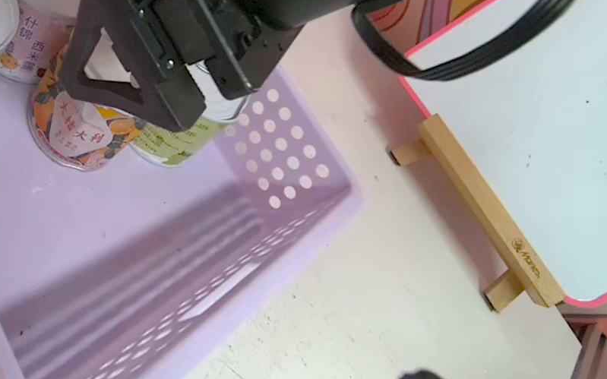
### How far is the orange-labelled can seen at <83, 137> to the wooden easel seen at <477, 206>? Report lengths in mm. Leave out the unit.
419

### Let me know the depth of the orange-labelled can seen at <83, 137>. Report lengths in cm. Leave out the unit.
26.4

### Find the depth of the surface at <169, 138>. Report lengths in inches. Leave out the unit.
12.7

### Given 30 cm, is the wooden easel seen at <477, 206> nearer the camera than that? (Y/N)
N

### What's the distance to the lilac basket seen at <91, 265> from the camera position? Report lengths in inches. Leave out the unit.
10.8

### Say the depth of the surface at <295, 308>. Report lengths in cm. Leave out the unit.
38.8

